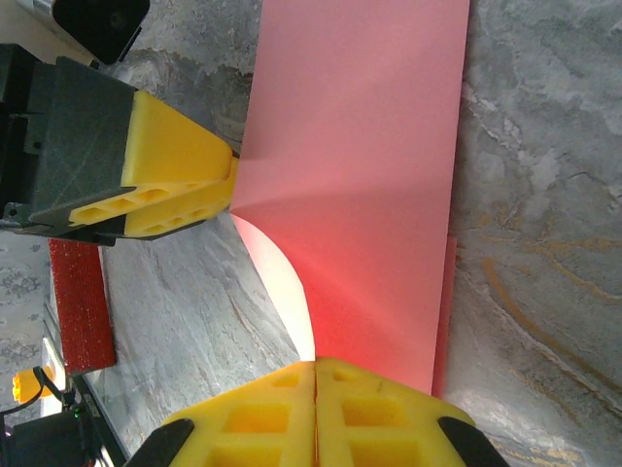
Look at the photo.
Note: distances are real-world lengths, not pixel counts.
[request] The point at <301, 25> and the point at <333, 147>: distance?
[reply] Roughly 5.8 centimetres
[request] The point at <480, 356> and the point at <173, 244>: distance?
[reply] Roughly 20.3 centimetres
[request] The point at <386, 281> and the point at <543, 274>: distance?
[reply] Roughly 4.3 centimetres
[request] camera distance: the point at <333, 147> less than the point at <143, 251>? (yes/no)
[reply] Yes
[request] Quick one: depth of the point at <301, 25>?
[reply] Roughly 15.2 centimetres
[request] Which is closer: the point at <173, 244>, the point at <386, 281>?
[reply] The point at <386, 281>
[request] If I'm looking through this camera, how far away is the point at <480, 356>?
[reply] Roughly 10.6 centimetres
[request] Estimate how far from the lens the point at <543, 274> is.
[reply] Roughly 9.4 centimetres
